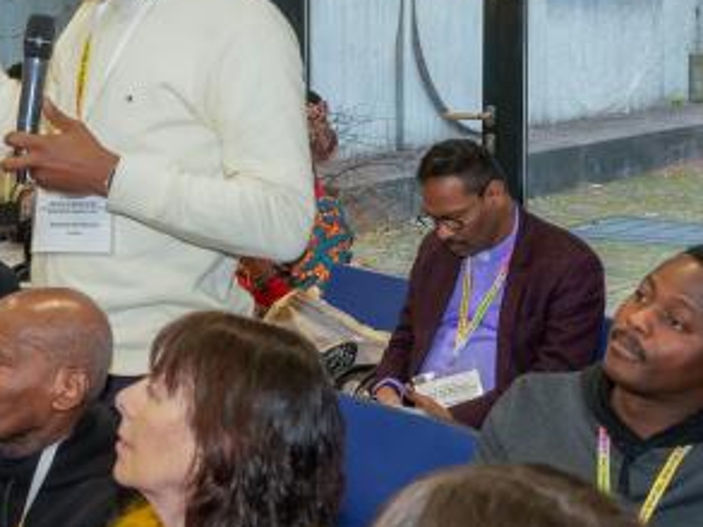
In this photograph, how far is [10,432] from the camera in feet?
9.78

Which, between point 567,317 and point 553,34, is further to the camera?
point 553,34

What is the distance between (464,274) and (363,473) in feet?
3.70

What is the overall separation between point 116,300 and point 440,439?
0.77 metres

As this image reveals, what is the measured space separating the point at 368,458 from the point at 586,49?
3496mm

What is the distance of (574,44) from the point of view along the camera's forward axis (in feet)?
23.0

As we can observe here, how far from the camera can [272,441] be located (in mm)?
2300

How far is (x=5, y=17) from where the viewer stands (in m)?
8.86

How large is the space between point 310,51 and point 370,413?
3.86m

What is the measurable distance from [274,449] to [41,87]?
1.13m

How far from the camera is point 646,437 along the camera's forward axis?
318cm

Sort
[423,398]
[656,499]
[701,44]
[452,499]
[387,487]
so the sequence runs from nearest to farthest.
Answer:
[452,499]
[656,499]
[387,487]
[423,398]
[701,44]

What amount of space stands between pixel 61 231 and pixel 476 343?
5.82ft

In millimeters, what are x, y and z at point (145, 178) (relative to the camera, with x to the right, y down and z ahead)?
(-319, -133, 2951)

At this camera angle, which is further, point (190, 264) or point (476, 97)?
point (476, 97)

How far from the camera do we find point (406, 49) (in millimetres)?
7384

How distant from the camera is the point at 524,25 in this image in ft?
22.9

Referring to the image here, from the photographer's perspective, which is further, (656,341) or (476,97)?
(476,97)

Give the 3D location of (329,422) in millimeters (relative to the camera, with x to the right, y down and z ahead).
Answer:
(-27, 197, 2362)

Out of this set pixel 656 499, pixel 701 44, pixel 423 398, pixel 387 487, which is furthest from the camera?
pixel 701 44

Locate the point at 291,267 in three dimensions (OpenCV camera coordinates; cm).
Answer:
(-17, 1, 558)

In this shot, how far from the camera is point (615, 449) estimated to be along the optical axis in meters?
3.20

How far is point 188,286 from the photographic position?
320 centimetres
